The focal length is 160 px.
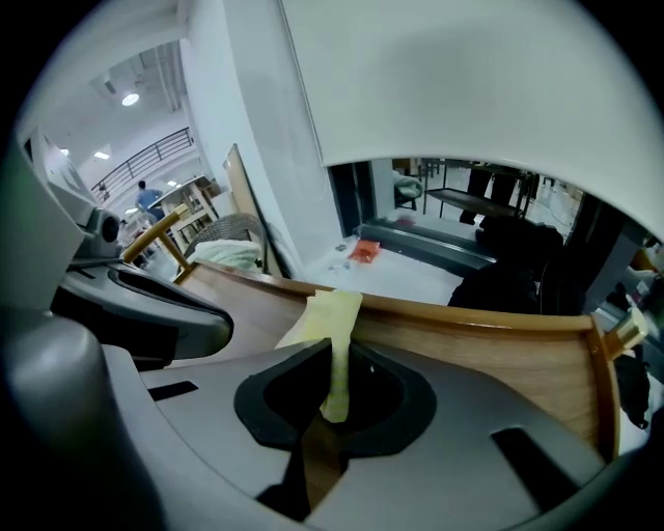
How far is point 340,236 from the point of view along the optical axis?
74.5 centimetres

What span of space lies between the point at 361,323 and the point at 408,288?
0.41m

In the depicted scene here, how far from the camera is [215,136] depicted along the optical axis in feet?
2.66

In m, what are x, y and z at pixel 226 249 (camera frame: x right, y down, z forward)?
(-0.512, -0.060, 0.624)

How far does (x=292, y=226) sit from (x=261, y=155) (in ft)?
0.87

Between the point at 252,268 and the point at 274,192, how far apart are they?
0.34m

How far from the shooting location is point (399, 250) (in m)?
0.60

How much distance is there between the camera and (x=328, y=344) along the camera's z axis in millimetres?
98

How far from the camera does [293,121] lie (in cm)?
40.9

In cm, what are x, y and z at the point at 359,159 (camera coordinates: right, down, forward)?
(5.9, -30.3, 41.0)

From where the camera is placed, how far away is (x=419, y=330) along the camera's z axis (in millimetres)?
101

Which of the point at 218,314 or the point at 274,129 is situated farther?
the point at 274,129

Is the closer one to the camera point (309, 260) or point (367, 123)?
point (367, 123)

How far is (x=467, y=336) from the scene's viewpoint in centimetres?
8.5

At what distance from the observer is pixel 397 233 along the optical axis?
0.65 m

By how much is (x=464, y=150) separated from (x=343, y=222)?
538 millimetres

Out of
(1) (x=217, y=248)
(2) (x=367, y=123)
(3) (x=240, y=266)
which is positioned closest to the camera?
(2) (x=367, y=123)

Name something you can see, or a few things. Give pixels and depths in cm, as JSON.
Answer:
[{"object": "cloth", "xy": [333, 326], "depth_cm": 11.1}]
